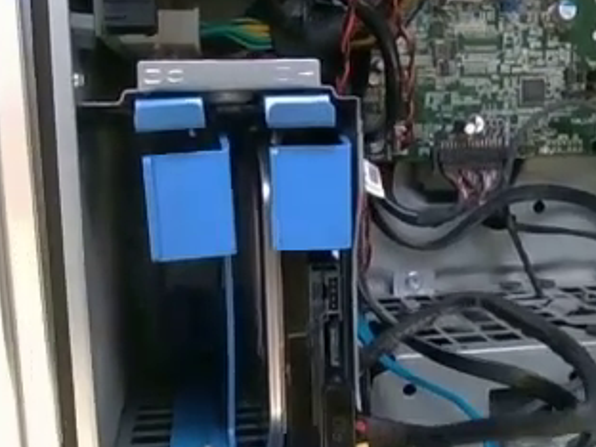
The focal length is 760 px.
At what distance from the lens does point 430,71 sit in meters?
0.327

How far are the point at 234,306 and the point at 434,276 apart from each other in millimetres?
148

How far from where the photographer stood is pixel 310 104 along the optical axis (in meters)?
0.181

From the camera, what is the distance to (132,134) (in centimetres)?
18.2

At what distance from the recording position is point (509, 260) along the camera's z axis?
0.354 metres

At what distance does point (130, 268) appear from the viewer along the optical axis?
0.322 m

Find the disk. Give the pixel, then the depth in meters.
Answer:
(321,337), 0.199 meters

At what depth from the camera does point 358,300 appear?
0.216 m

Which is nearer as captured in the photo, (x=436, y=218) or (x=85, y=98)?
(x=85, y=98)

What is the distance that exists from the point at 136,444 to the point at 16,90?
0.164 metres

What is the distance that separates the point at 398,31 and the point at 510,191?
10.5 cm

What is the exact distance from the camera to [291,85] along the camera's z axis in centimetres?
18.4

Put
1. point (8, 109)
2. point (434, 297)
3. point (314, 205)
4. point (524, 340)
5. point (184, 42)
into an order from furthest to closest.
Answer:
point (434, 297), point (8, 109), point (524, 340), point (184, 42), point (314, 205)

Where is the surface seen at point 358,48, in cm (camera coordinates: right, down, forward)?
(2.2, -6.3, 27.4)

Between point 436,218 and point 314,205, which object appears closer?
point 314,205

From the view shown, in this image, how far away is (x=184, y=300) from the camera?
333 millimetres

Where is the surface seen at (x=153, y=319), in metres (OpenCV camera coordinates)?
(-0.063, 0.042, 0.331)

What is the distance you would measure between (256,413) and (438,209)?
139 mm
